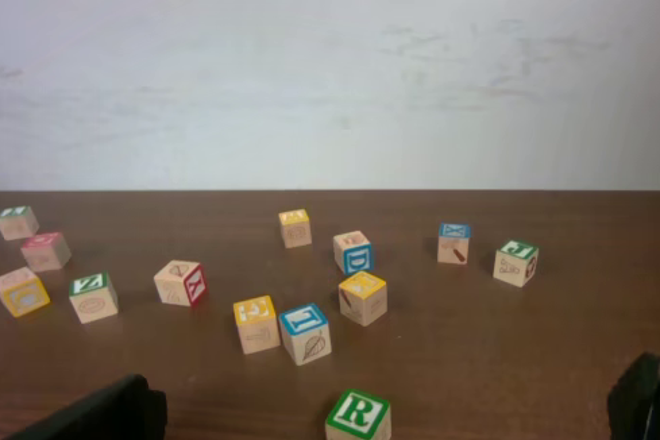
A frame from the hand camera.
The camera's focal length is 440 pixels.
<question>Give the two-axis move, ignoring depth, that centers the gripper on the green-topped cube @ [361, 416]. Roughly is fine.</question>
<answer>Left: 0 cm and down: 13 cm.</answer>
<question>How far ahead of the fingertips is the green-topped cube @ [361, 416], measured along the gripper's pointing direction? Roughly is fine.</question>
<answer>Around 12 cm.</answer>
